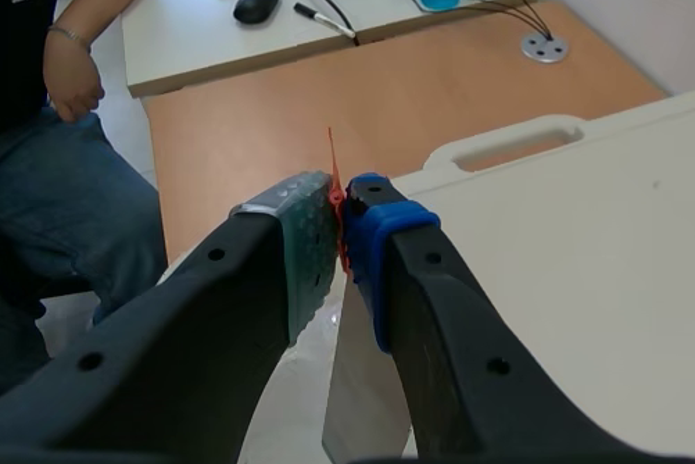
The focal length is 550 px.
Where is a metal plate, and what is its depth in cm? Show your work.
Pixel: (547, 52)
Edges: (522, 45), (566, 52)
Size in pixels = √((566 − 522)² + (52 − 45)²) = 45 px
Physical size ≈ 6.8 cm
Depth = focal length × physical size / size in pixels = 550 × 6.8 / 45 = 83.1 cm
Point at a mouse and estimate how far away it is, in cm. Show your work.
Pixel: (257, 4)
Edges: (235, 6), (275, 6)
Size in pixels = 275 − 235 = 40 px
Physical size ≈ 6.5 cm
Depth = focal length × physical size / size in pixels = 550 × 6.5 / 40 = 89.4 cm
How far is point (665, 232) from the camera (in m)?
0.344
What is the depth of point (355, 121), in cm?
75.2
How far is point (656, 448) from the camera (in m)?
0.261
